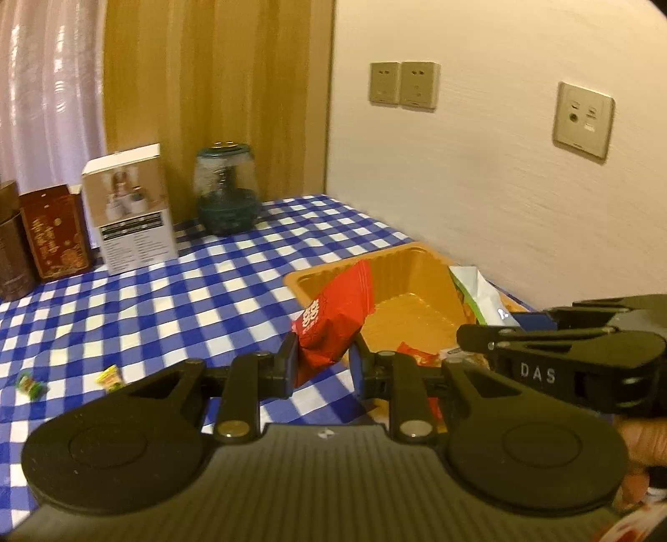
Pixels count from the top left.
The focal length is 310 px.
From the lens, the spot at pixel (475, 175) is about 44.1 cm away.
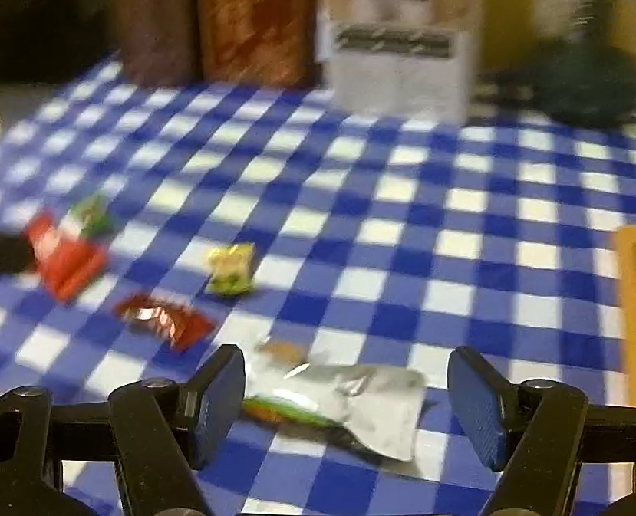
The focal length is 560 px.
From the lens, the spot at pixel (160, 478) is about 6.8 cm away.
